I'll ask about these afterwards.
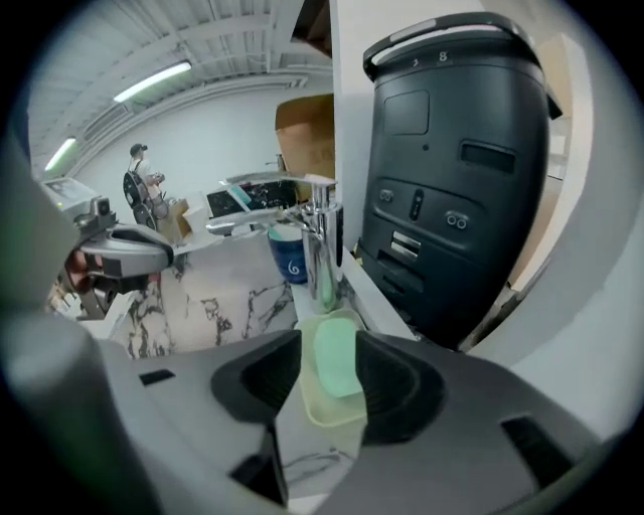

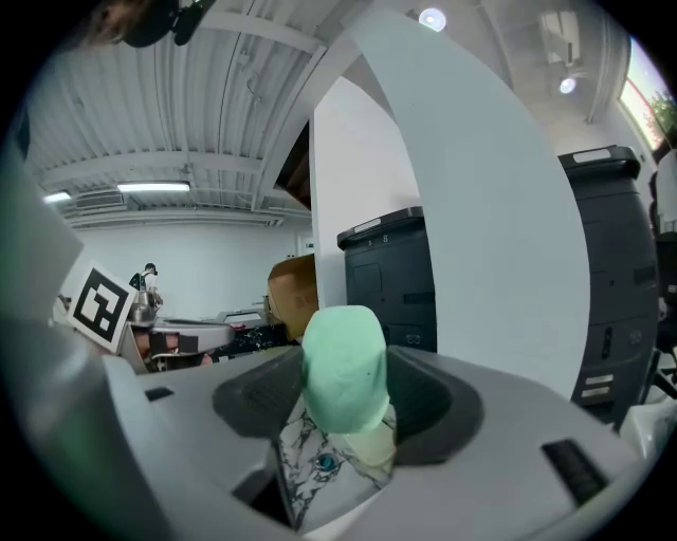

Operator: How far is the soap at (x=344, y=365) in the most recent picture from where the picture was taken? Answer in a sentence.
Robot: The depth is 86 mm.
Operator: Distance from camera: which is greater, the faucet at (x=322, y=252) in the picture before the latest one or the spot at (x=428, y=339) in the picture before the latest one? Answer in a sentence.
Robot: The spot at (x=428, y=339) in the picture before the latest one is more distant.
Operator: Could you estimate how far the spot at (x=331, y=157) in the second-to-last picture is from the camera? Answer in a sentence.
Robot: I'd estimate 854 mm.
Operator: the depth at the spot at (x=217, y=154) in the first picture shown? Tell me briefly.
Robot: Somewhere near 1134 mm.
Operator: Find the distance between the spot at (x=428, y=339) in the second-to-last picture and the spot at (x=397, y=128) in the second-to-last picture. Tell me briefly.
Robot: Somewhere around 702 mm.
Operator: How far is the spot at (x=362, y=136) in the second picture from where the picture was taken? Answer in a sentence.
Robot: It's 1493 mm away.
